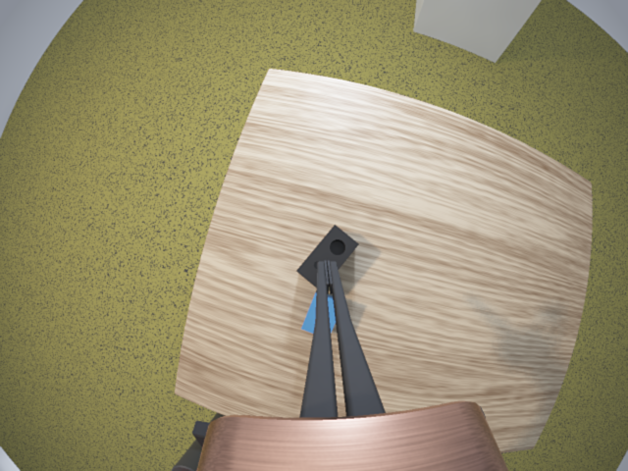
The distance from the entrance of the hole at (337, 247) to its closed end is 2.9 centimetres.
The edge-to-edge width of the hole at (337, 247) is 2.4 centimetres.
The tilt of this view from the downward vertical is 7°.
